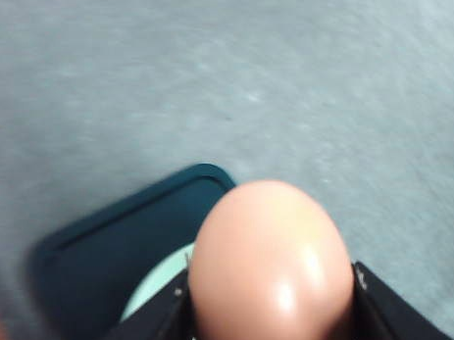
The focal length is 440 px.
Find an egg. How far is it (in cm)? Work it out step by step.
Location: (272, 280)
Edge pixels: (190, 293), (352, 293)
Apparent size = 352 - 190 = 162 px
True size ≈ 3.9 cm
Distance = focal length * true size / apparent size = 440 * 3.9 / 162 = 10.6 cm
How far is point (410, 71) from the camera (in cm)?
53.0
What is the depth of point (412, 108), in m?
0.494
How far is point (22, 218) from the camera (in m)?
0.337
